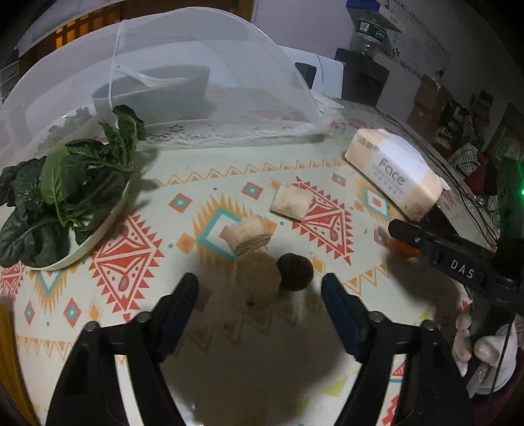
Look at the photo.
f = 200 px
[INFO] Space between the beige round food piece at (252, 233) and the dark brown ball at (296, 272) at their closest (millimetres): 15 mm
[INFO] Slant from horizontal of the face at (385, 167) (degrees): 88°
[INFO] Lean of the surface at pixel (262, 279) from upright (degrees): 84°
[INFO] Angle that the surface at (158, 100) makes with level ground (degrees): 86°
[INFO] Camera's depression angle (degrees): 50°
